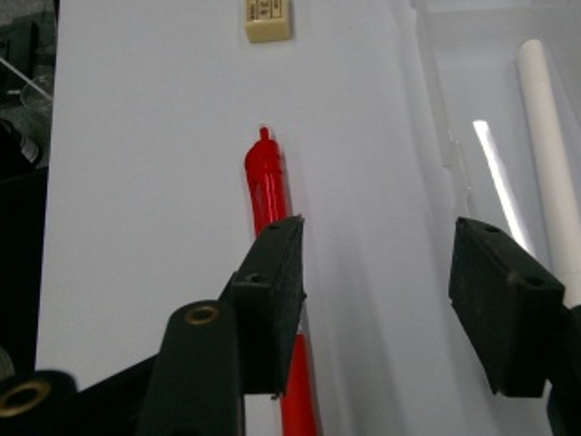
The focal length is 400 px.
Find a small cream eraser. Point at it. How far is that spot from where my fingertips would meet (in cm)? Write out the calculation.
Where the fingertips would meet: pixel (370, 241), depth ~ 11.2 cm
Small cream eraser: pixel (267, 19), depth ~ 20.3 cm
Ahead = object depth - fingertip depth = 20.3 - 11.2 = 9.1 cm
Right of the fingertips ~ -4.6 cm
Down from the fingertips ~ -10.9 cm
Total distance = sqrt(ahead**2 + right**2 + down**2) = sqrt(9.1**2 + (-4.6)**2 + (-10.9)**2) = 14.9 cm
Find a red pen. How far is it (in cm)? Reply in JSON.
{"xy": [264, 157], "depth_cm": 17.3}
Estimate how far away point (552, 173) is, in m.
0.16
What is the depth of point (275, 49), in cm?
21.2
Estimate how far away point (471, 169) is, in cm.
17.8
